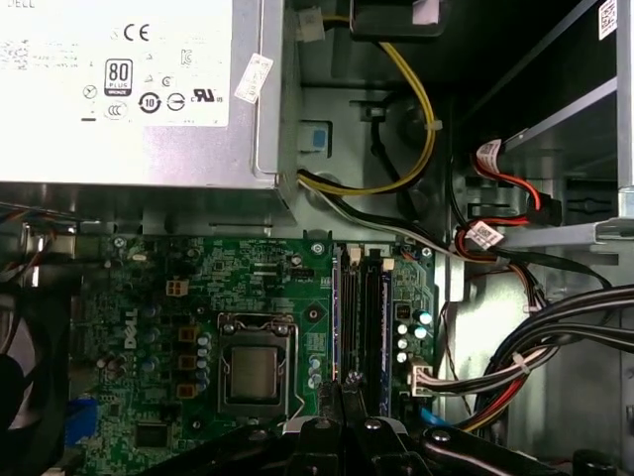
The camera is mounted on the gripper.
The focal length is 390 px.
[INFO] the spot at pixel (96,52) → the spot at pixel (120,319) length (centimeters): 18.9
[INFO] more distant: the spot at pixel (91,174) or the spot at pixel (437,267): spot at pixel (437,267)
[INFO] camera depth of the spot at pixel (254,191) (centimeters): 12.8
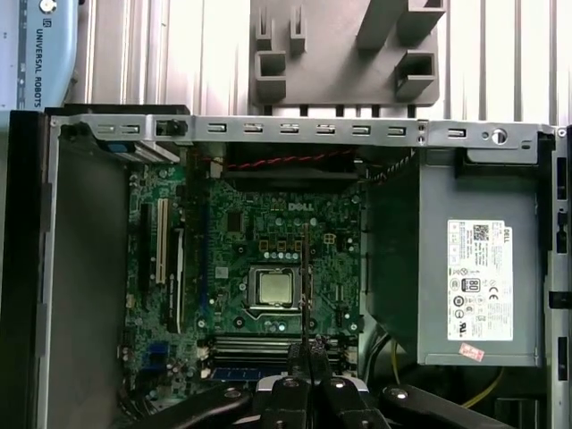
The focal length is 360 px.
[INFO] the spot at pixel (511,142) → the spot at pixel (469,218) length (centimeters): 5.3
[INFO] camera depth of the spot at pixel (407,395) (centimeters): 10.4
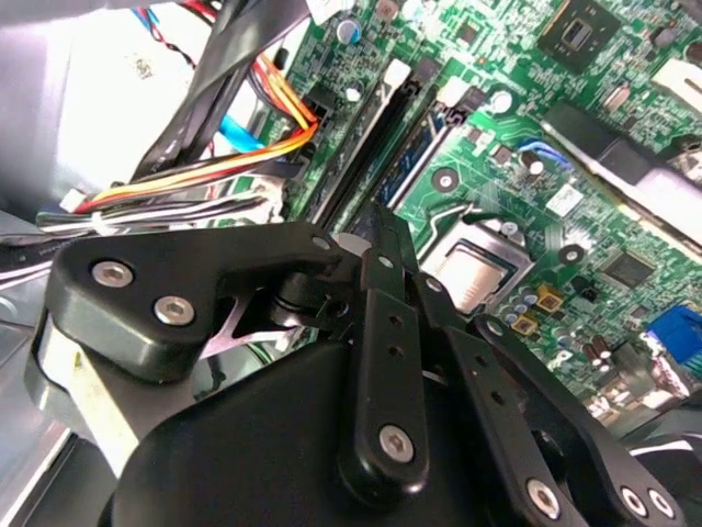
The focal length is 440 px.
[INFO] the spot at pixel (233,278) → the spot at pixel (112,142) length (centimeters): 15.8
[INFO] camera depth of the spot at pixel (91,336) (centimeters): 7.0
